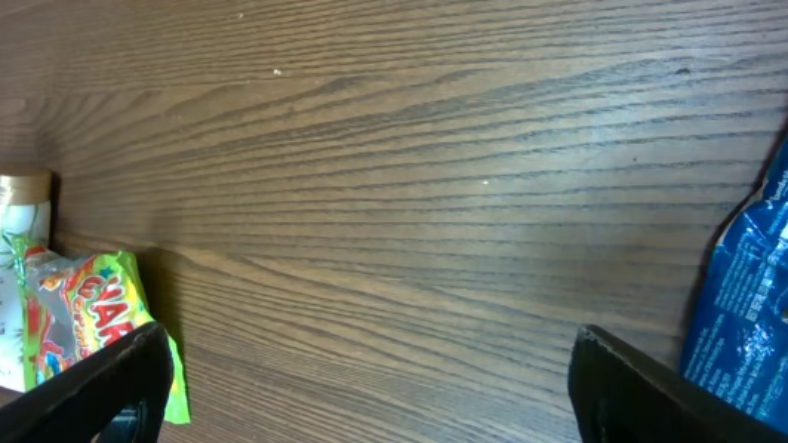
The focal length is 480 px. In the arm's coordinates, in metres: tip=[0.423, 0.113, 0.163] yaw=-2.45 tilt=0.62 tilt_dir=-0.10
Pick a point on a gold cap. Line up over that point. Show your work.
Gold cap: pixel (18, 185)
Spot straight below the gripper: (517, 242)
Error right in the picture ≈ -0.409 m
Error up in the picture ≈ 0.020 m
Picture right, in the arm's axes = (cos(yaw), sin(yaw)) = (cos(-2.45), sin(-2.45)) = (-0.770, -0.638)
Picture up, in the arm's axes = (-sin(yaw), cos(yaw)) = (0.638, -0.770)
Move = error right × picture right + error up × picture up = -0.409 × (-0.770, -0.638) + 0.020 × (0.638, -0.770) = (0.328, 0.246) m
New position = tip + move = (0.423, 0.113) + (0.328, 0.246) = (0.751, 0.359) m
Distance to move = √(0.328² + 0.246²) = 0.410 m
Lined up already (within 0.02 m)? 0.410 ≥ 0.02, so no
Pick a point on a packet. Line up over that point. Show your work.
Packet: pixel (765, 345)
Spot straight below the gripper: (517, 242)
Error right in the picture ≈ 0.094 m
Error up in the picture ≈ -0.027 m
Picture right, in the arm's axes = (cos(yaw), sin(yaw)) = (cos(-2.45), sin(-2.45)) = (-0.770, -0.638)
Picture up, in the arm's axes = (-sin(yaw), cos(yaw)) = (0.638, -0.770)
Move = error right × picture right + error up × picture up = 0.094 × (-0.770, -0.638) + (-0.027) × (0.638, -0.770) = (-0.090, -0.039) m
New position = tip + move = (0.423, 0.113) + (-0.090, -0.039) = (0.333, 0.074) m
Distance to move = √((-0.090)² + (-0.039)²) = 0.098 m
Lined up already (within 0.02 m)? 0.098 ≥ 0.02, so no
